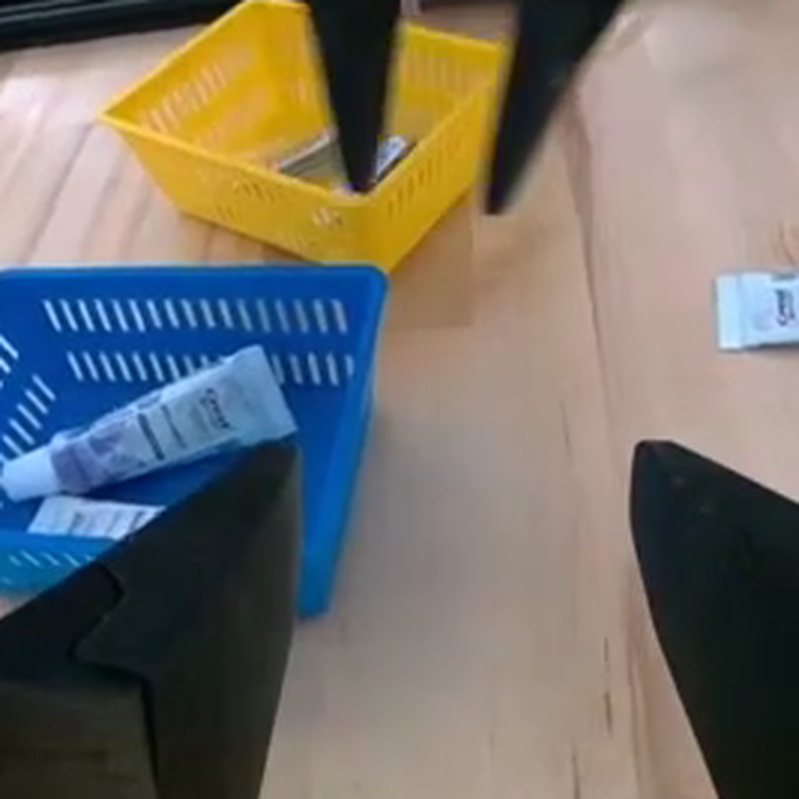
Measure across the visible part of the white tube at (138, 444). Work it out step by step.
Real span: about 9.9 cm
Opposite edges: (13, 496), (276, 388)
Apparent span = sqrt((276 - 13)^2 + (496 - 388)^2) = 284 px
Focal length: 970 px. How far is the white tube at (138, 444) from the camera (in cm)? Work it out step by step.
Distance = focal length * real span / apparent span = 970 * 9.9 / 284 = 33.8 cm
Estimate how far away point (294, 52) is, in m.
0.479
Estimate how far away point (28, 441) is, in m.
0.361
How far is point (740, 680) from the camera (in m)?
0.081
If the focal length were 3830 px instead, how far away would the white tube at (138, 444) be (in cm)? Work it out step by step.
Distance = focal length * real span / apparent span = 3830 * 9.9 / 284 = 133.5 cm
